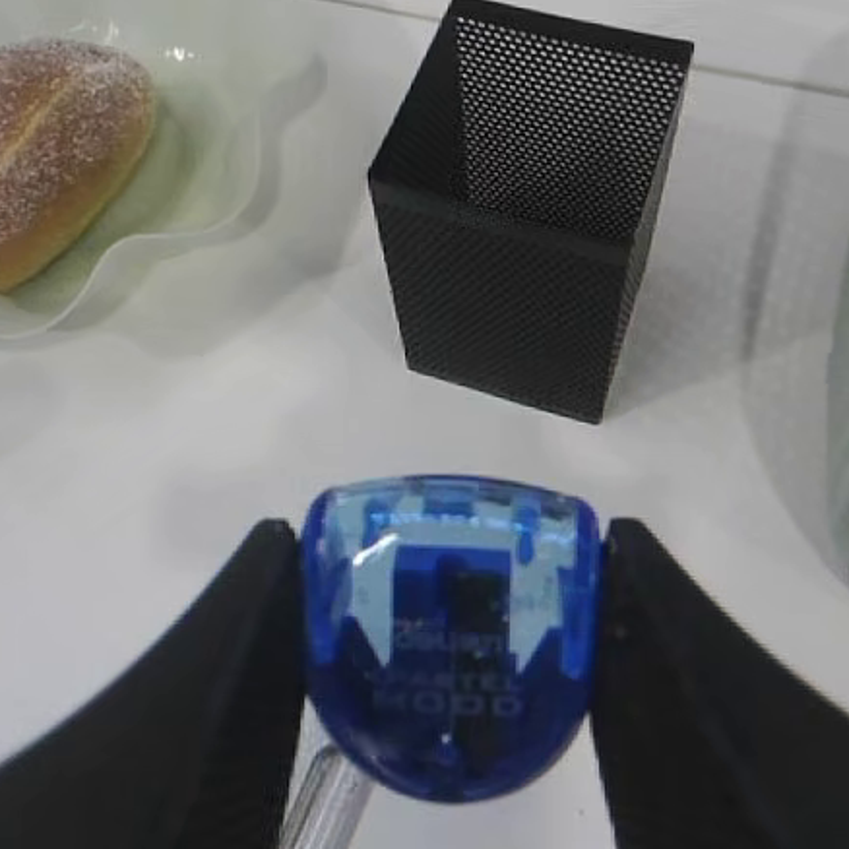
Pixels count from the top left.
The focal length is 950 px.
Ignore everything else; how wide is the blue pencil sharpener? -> 1.3 inches
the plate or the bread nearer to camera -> The bread
